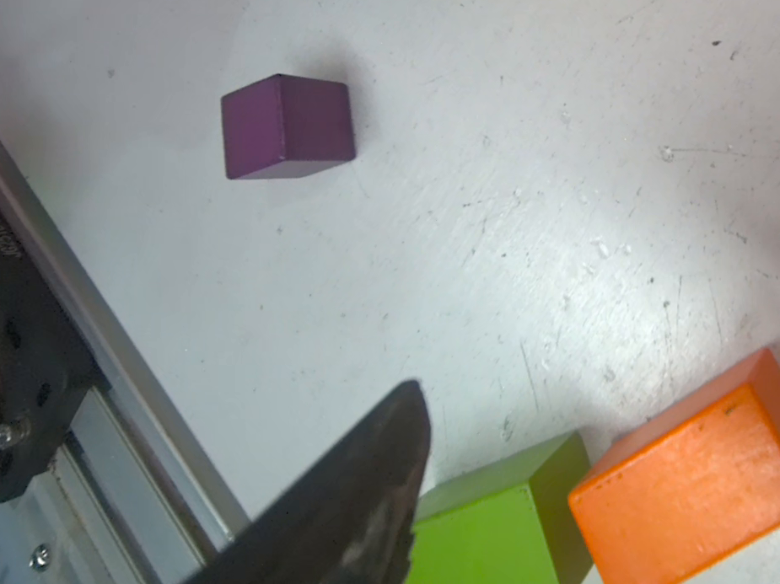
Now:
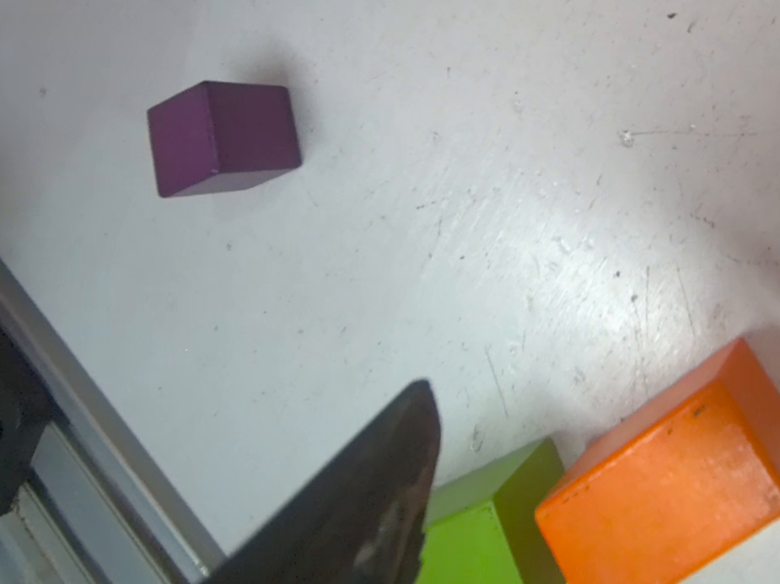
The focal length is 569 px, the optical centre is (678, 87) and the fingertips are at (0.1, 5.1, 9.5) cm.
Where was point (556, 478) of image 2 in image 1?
[586, 467]
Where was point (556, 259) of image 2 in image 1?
[593, 263]
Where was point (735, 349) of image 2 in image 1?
[761, 357]
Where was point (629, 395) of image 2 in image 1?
[656, 396]
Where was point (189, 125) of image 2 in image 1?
[260, 113]
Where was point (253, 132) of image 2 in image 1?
[316, 124]
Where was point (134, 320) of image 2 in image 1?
[182, 295]
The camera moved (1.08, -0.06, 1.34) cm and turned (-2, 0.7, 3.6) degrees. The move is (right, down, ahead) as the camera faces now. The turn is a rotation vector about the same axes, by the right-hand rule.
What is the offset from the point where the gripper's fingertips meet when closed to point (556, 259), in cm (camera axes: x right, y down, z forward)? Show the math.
Match in image 1: (593, 263)
Lens distortion: small
Corrected for the turn = (593, 263) rotated by (2, -0.7, -3.6) degrees = (597, 247)
Parallax in x = 597 - 556 = 41 px
Pixels from centre = 597 - 678 = -81 px
Depth = (focal length · move right - pixels from centre · move ahead) / parallax = (569 · 1.08 - (-81) · 1.34) / 41 = (614.52 - (-108.54)) / 41 = 723.06 / 41 = 17.6 cm
Right of the camera ≈ -3.8 cm
Down from the camera ≈ 5.0 cm
From the fingertips = (right, down, depth) - fingertips = (-3.8, 5.0, 17.6) - (0.1, 5.1, 9.5) = (-3.9, -0.1, 8.1) cm
Would closing now pinch that exact spot? no
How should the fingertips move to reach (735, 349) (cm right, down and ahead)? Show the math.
Match in image 1: (761, 357)
Lens distortion: small
Corrected for the turn = (761, 357) rotated by (2, -0.7, -3.6) degrees = (769, 327)
Parallax in x = 769 - 735 = 34 px
Pixels from centre = 769 - 678 = 91 px
Depth = (focal length · move right - pixels from centre · move ahead) / parallax = (569 · 1.08 - 91 · 1.34) / 34 = (614.52 - 121.94) / 34 = 492.58 / 34 = 14.5 cm
Right of the camera ≈ 1.5 cm
Down from the camera ≈ 6.2 cm
From the fingertips = (right, down, depth) - fingertips = (1.5, 6.2, 14.5) - (0.1, 5.1, 9.5) = (1.4, 1.1, 5.0) cm
Would closing now pinch that exact spot? no
